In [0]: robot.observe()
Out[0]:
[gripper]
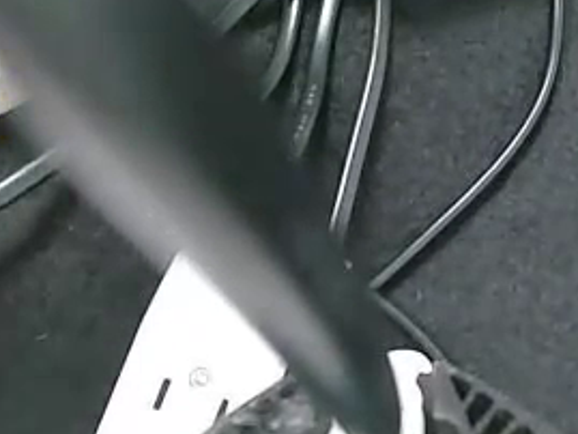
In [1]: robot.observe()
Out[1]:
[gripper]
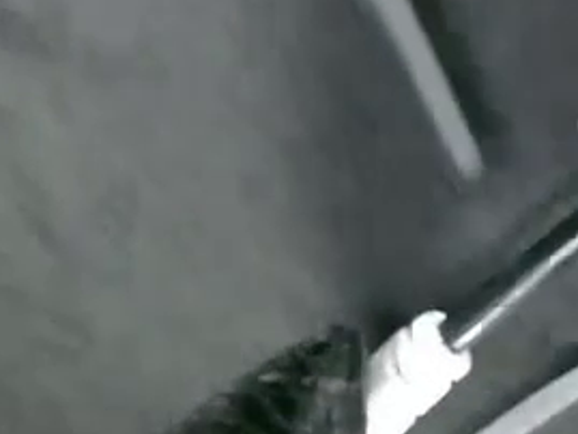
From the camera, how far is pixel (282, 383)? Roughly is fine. 5 inches.
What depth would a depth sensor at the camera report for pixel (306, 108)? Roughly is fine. 4 inches.
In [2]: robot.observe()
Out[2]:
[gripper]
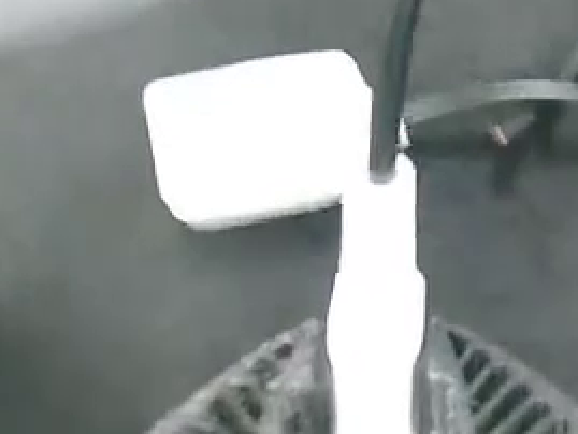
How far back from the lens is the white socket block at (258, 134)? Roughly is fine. 9 inches.
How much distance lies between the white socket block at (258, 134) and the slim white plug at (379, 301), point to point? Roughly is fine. 4 inches.
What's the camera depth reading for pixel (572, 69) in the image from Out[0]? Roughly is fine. 9 inches.
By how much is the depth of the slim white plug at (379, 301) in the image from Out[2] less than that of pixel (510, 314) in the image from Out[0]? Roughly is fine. 3 inches.
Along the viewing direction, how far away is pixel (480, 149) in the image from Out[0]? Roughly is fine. 9 inches.
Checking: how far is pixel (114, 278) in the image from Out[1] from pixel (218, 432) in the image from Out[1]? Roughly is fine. 1 inch.
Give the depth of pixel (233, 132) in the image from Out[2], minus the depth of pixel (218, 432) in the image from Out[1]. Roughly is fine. 5 inches.
